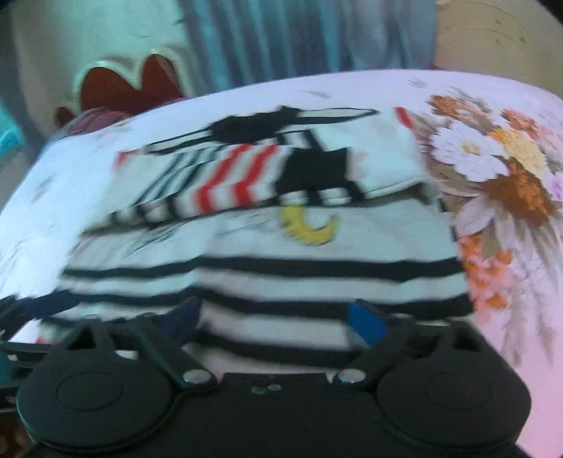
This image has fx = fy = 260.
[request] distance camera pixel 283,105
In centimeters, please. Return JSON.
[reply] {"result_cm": 41.2}
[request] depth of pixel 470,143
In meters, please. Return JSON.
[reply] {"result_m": 0.281}
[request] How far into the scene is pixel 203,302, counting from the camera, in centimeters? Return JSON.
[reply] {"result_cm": 19.4}
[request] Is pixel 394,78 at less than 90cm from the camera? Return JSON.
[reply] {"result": true}
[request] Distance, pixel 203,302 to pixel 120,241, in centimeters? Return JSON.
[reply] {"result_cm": 15.7}
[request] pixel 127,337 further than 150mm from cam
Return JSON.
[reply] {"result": false}
